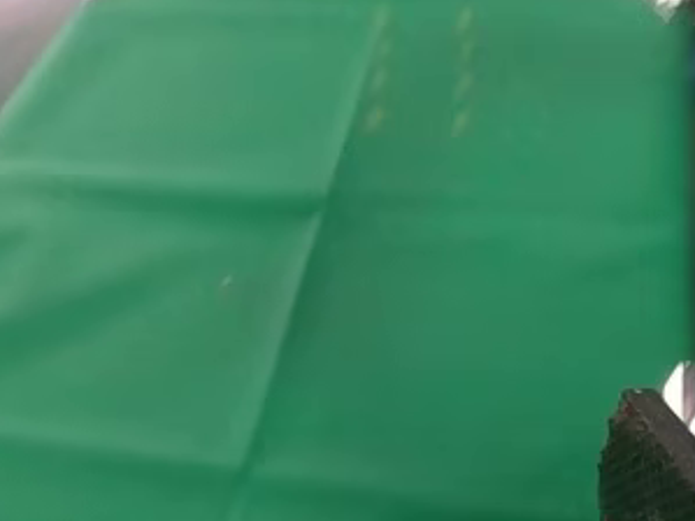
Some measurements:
By my estimate, the spot at pixel (410, 282) is 77 cm from the camera.
The image puts the spot at pixel (52, 270) at a depth of 77 cm.
From the viewpoint of this photo, the spot at pixel (591, 324) is 74 cm away.
The spot at pixel (349, 470) appears at a camera distance of 64 cm.
